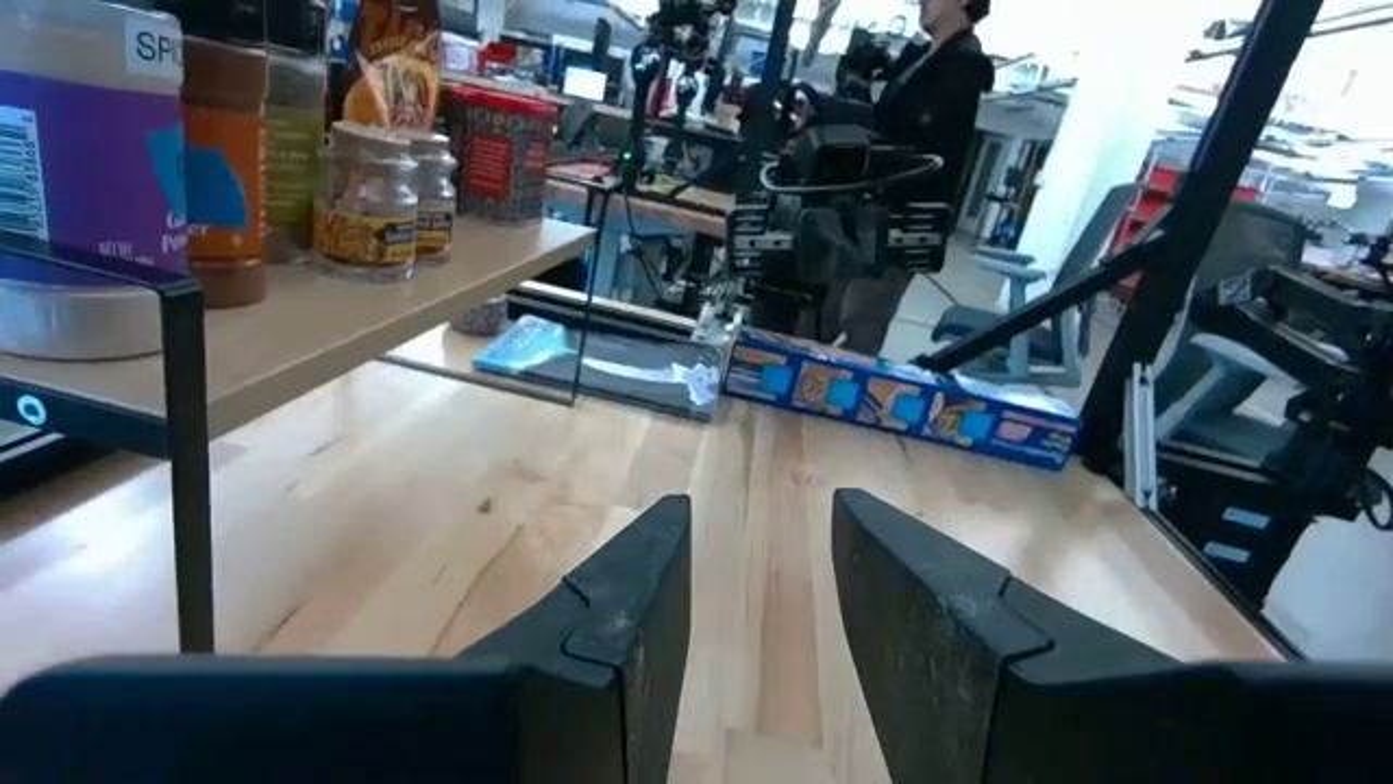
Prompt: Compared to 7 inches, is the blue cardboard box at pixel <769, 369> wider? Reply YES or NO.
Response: NO.

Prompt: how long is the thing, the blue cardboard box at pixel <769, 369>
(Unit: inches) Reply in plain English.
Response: The overall length of the blue cardboard box at pixel <769, 369> works out to 13.6 inches.

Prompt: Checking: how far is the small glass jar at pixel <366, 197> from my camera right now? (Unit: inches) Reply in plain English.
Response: The camera sees the small glass jar at pixel <366, 197> at a depth of 11.4 inches.

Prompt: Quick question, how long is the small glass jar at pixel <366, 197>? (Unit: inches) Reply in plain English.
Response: Tip to tip, the small glass jar at pixel <366, 197> measures about 2.4 inches.

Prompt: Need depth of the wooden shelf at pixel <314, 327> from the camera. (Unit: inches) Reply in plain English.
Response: The camera sees the wooden shelf at pixel <314, 327> at a depth of 9.5 inches.

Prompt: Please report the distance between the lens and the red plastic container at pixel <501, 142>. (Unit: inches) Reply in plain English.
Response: Measured from the camera, the red plastic container at pixel <501, 142> is 17.9 inches away.

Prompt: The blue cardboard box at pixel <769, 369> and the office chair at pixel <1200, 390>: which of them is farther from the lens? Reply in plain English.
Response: Out of the blue cardboard box at pixel <769, 369> and the office chair at pixel <1200, 390>, the one further from the camera is the office chair.

